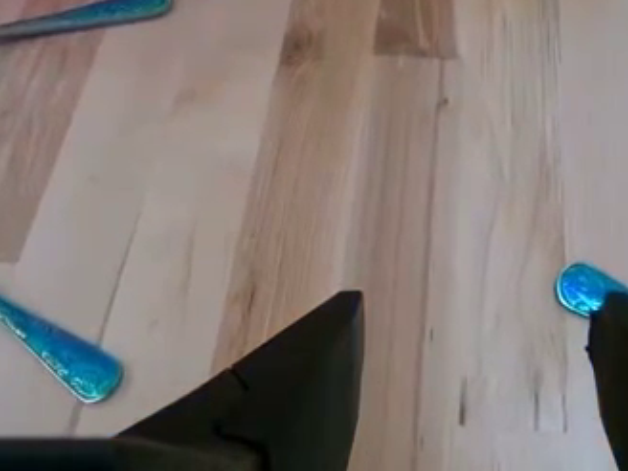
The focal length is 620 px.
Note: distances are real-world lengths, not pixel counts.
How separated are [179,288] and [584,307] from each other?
0.514ft

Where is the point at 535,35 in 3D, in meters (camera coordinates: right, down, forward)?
(0.104, -0.095, 0.278)

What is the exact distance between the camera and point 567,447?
8.12 inches

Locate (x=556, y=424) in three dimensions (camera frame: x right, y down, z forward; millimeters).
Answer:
(85, 67, 210)

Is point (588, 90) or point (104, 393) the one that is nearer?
point (104, 393)

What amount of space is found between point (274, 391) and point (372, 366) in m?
0.163

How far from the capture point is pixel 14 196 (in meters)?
0.283

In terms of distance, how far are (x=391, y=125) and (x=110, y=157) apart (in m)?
0.122

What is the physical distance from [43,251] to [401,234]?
0.473 feet

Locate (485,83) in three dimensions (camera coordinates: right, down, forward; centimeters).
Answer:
(7.8, -6.9, 27.2)

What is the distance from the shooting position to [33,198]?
28.1cm

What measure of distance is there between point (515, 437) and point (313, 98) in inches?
6.53

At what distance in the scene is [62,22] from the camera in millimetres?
317

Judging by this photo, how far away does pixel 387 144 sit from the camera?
0.873 ft

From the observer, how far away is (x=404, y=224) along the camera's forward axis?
0.820ft

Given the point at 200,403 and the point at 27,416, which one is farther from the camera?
the point at 27,416

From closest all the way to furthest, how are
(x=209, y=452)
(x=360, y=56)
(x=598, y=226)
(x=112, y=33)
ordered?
(x=209, y=452)
(x=598, y=226)
(x=360, y=56)
(x=112, y=33)

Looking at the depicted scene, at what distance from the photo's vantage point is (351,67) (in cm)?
28.6

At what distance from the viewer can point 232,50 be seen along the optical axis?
29.9cm

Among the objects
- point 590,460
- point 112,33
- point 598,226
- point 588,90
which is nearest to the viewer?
point 590,460

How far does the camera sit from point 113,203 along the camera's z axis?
0.274m

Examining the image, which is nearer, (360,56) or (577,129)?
(577,129)

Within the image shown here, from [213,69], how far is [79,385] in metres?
0.147
